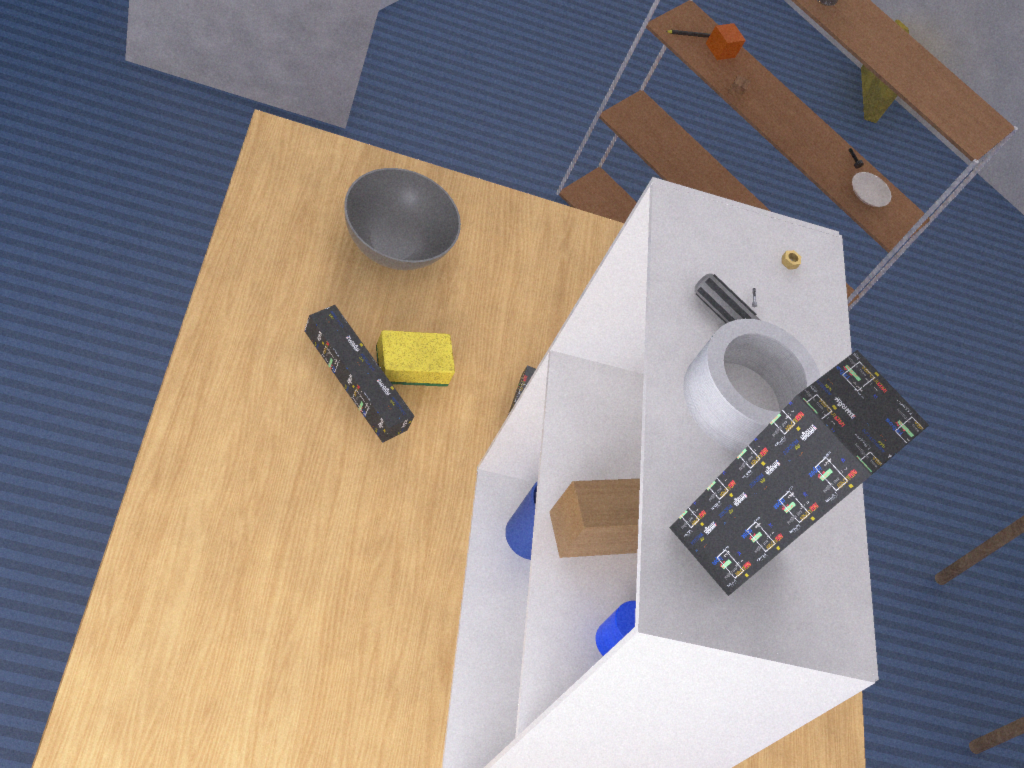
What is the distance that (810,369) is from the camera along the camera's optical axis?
1037 millimetres

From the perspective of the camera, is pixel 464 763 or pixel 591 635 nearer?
pixel 591 635

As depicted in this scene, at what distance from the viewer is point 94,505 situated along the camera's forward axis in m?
2.280

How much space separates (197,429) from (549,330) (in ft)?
1.763

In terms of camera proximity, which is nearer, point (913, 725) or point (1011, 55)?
point (913, 725)

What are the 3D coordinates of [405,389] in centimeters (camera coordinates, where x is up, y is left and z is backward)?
(-0.8, 14.5, -168.2)

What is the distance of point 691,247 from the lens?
1.137 meters

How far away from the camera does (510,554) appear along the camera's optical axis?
159.1 centimetres

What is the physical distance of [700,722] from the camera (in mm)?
1059

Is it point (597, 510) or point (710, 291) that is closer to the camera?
point (710, 291)

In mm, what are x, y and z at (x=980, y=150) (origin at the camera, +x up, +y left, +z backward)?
(428, -859, -2258)

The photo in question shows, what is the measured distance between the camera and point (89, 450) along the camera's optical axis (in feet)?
7.653

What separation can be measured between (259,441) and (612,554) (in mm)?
525

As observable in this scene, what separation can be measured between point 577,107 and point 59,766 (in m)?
2.336

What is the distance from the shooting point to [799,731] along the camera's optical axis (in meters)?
1.593

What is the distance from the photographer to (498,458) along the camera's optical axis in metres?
1.616

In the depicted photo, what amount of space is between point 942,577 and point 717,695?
6.377ft
